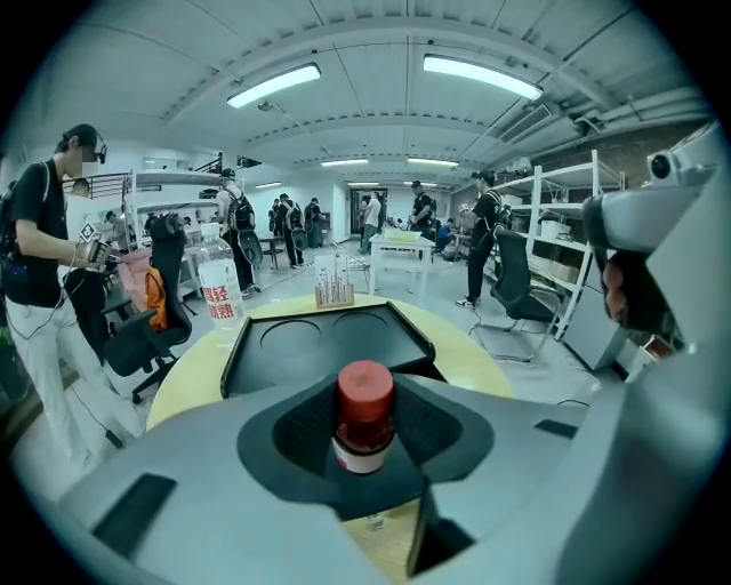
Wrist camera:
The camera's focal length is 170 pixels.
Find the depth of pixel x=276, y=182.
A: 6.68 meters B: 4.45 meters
B

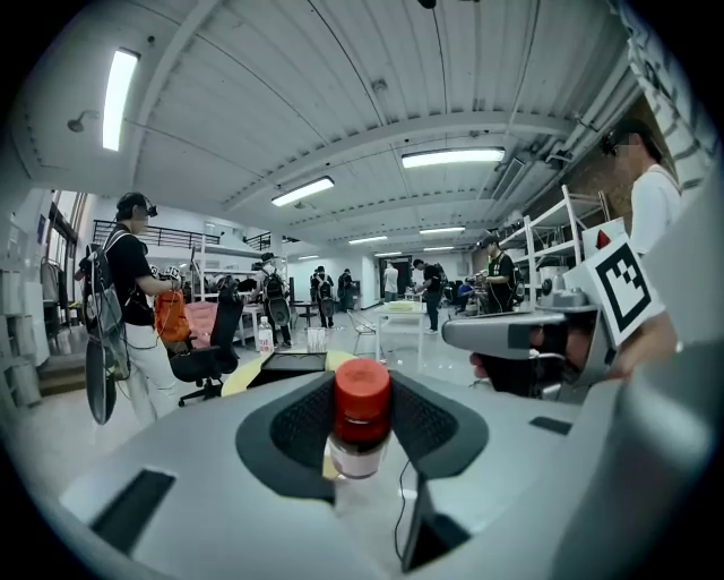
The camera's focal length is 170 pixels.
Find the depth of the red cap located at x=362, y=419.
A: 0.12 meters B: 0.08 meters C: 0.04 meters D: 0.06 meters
B

